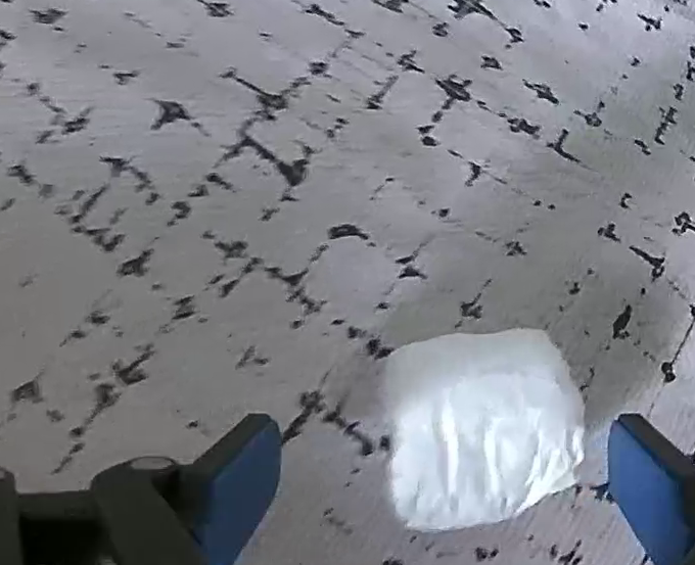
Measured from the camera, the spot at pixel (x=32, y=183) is 20 centimetres away.
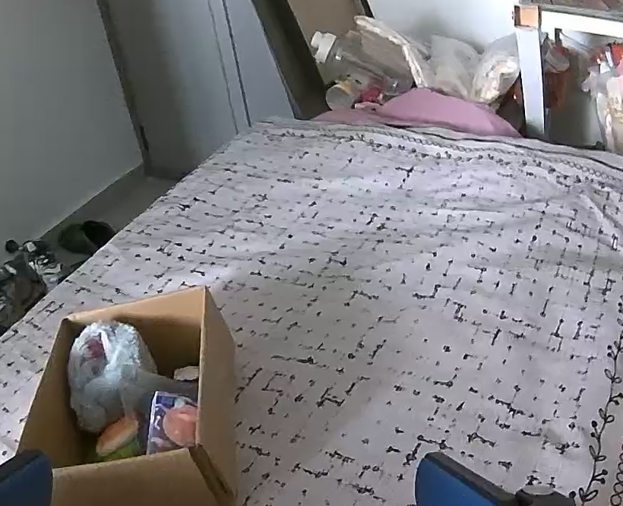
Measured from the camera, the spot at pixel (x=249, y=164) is 92 centimetres away.
